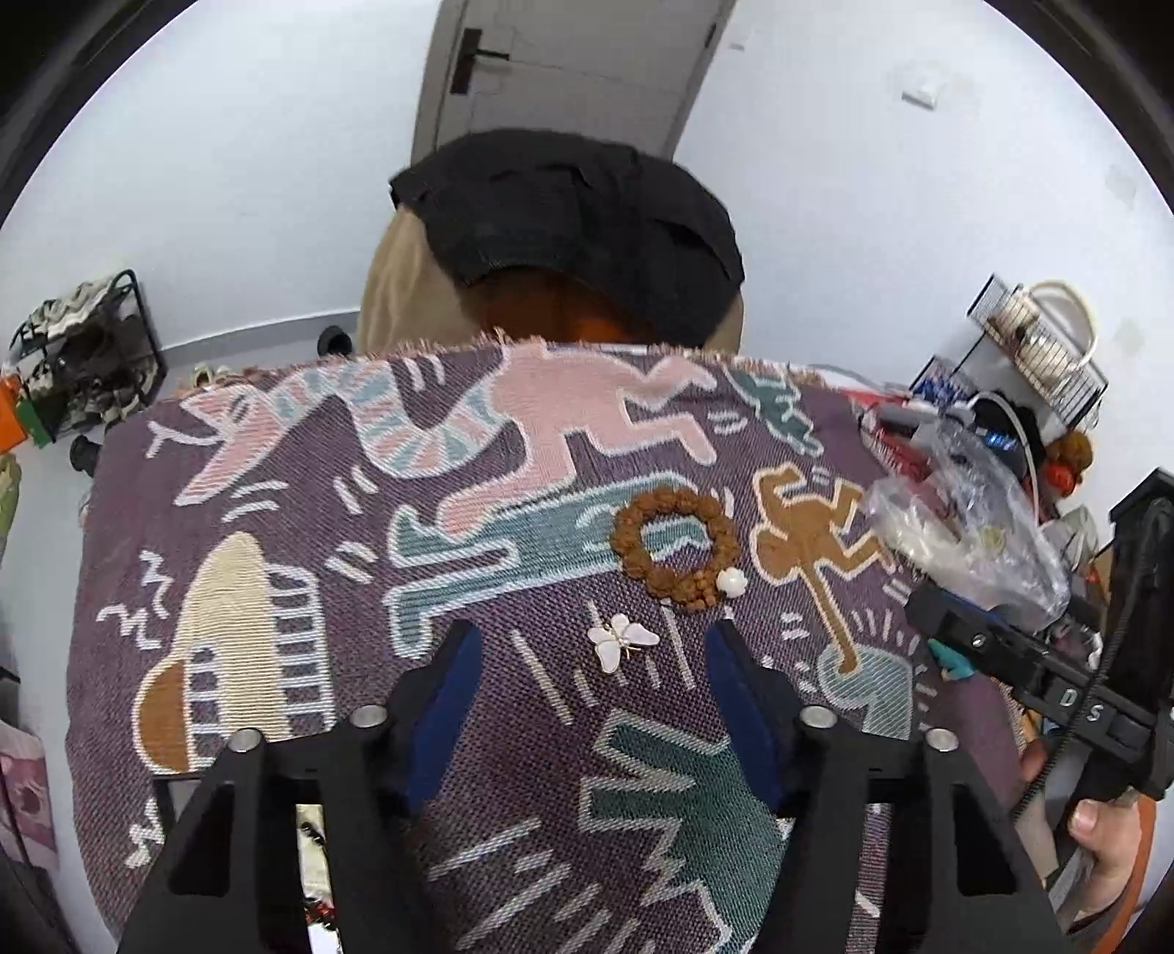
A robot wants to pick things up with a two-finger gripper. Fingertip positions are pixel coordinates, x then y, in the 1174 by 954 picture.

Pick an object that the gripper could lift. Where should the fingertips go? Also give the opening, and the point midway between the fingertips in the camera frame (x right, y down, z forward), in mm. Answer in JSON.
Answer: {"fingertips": [[572, 667], [671, 627]], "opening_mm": 69, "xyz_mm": [20, 79, 254]}

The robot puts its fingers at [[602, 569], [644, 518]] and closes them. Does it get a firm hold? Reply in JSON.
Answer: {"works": false, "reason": "finger_hits_object"}

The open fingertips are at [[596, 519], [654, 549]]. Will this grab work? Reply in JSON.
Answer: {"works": true}

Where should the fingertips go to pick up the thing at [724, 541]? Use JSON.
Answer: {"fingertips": [[611, 498], [657, 534]]}

